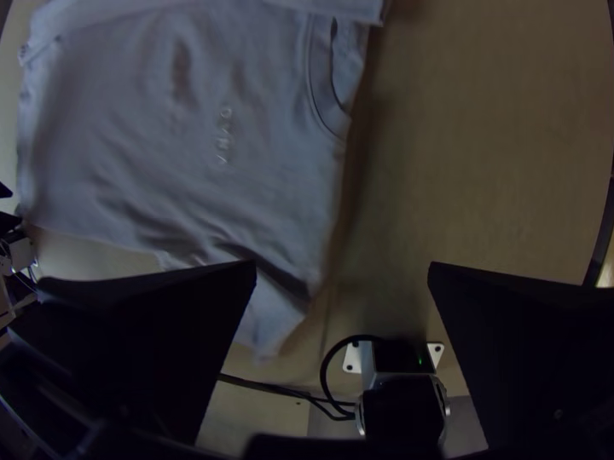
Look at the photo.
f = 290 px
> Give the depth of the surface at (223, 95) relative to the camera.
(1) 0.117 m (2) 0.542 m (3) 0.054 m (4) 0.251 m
(4)
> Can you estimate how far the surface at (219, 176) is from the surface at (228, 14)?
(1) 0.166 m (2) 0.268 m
(1)
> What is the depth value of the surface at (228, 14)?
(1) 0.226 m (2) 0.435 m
(1)
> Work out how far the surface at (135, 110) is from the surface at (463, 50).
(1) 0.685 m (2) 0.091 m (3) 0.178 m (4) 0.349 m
(4)
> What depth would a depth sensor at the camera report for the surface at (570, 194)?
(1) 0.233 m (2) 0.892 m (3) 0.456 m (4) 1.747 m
(1)
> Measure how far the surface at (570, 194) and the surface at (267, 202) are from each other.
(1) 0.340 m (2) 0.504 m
(1)
